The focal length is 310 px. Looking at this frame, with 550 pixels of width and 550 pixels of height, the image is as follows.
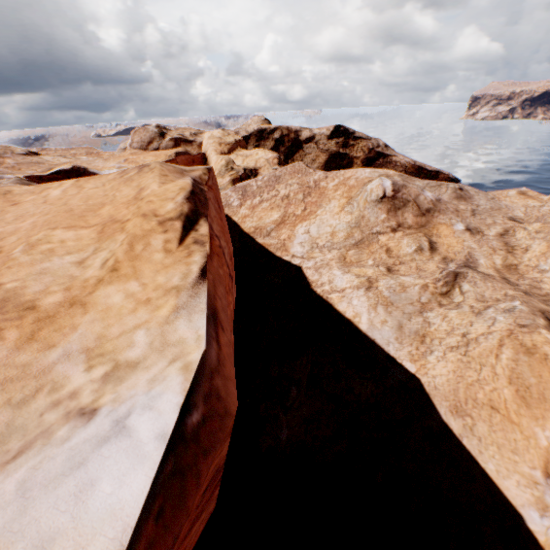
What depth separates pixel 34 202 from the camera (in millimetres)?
7166

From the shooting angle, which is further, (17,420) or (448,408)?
(448,408)

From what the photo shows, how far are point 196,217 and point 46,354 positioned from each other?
3449 millimetres

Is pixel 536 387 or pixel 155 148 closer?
pixel 536 387

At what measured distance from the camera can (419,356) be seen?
1254 centimetres

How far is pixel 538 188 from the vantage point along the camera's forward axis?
46767 millimetres

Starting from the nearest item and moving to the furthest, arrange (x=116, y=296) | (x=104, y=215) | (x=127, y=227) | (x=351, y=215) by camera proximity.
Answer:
1. (x=116, y=296)
2. (x=127, y=227)
3. (x=104, y=215)
4. (x=351, y=215)

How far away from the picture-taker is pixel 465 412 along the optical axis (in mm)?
10472

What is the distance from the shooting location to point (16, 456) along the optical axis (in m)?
2.79

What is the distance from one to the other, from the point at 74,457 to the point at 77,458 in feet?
0.13

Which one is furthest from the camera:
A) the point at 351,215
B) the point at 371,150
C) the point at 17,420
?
the point at 371,150

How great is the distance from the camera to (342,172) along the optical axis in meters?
24.6

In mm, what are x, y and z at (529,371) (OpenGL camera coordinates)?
(8649, -3289, -10387)

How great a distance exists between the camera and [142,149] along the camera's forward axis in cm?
5039

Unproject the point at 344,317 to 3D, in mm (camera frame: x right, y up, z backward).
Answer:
(3338, -2028, -14818)

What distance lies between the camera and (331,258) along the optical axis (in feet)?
64.0

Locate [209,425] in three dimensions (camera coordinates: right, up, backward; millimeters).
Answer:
(-679, -1558, -3197)

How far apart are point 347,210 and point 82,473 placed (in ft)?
69.0

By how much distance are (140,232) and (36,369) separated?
8.99ft

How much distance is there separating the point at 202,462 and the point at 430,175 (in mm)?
54886

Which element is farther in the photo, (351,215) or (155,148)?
(155,148)

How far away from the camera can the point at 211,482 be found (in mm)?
4034

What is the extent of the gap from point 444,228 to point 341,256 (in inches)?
244
